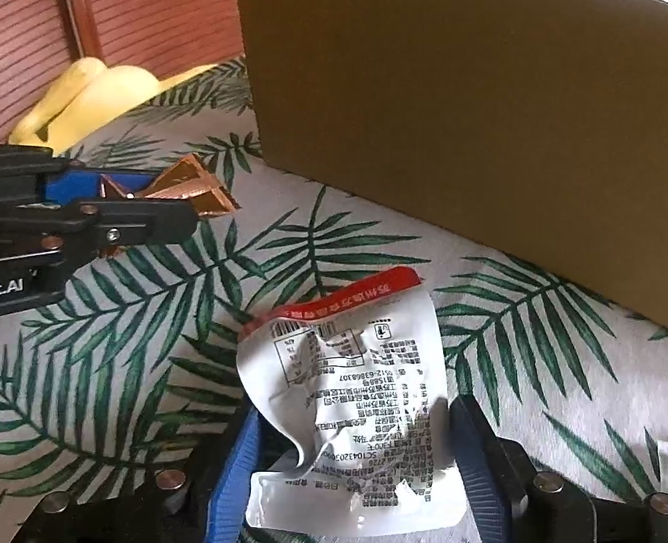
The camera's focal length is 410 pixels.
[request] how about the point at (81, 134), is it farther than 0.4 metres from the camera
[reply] Yep
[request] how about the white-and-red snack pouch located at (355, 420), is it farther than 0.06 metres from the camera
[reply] Yep
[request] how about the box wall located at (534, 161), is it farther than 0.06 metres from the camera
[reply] Yep
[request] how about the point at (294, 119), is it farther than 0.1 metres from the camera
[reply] Yep
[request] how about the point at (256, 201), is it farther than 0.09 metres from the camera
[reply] Yep
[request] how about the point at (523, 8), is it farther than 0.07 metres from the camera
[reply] Yep
